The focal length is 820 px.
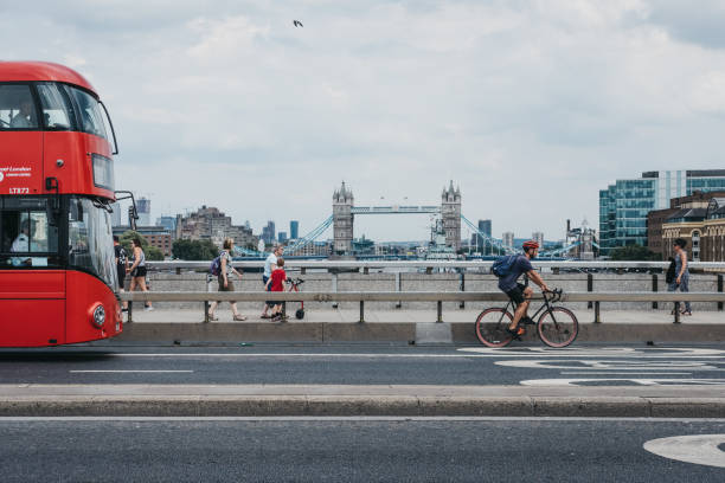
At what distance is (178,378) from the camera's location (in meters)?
9.88

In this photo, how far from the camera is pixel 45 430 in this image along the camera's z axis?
704 cm

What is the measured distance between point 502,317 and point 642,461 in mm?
7541

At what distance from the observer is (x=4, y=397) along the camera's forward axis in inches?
302

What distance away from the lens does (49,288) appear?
37.6ft

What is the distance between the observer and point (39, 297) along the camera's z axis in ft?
37.5

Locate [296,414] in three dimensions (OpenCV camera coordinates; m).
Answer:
(-0.61, 1.61, 7.62)

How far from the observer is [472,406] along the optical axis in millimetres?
7629

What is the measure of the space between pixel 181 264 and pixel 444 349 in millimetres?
8352

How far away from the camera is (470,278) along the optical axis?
66.8 ft

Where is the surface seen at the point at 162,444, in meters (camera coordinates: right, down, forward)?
(-1.60, 1.63, 6.61)

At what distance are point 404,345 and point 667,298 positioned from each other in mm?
4640

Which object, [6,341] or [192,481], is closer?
[192,481]

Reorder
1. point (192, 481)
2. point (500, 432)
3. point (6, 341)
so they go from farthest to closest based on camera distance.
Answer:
point (6, 341) → point (500, 432) → point (192, 481)

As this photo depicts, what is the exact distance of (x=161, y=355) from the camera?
12438mm

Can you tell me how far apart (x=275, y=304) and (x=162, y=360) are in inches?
197

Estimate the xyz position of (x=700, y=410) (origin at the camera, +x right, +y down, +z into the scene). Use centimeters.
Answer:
(313, 156, 761)

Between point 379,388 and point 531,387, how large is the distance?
1.53 meters

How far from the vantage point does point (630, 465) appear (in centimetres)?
606

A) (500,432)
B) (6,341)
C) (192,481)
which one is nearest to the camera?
(192,481)

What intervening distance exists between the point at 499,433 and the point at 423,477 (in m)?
1.45

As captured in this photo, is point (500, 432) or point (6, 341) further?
point (6, 341)

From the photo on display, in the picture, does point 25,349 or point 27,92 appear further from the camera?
point 25,349
